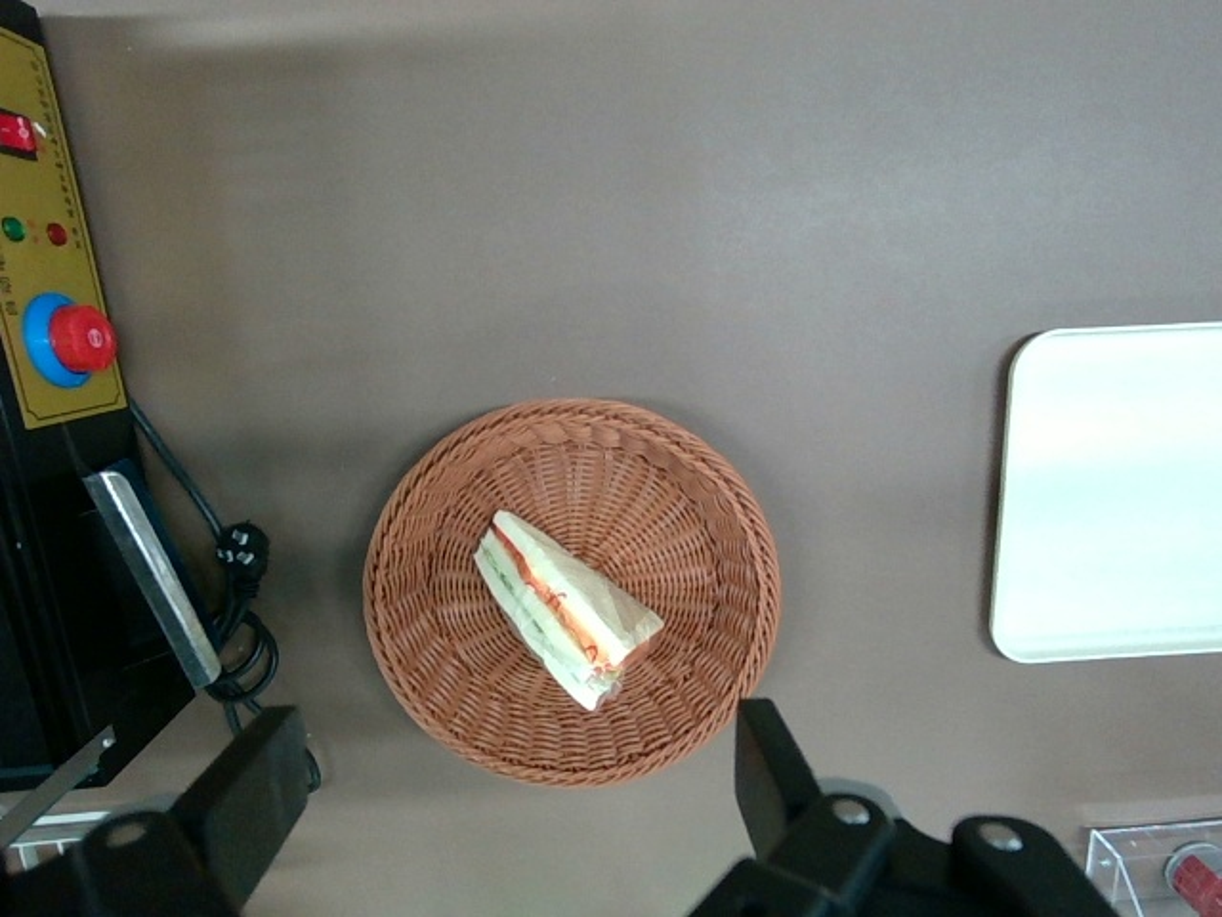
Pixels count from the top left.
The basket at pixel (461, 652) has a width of 0.291 meters.
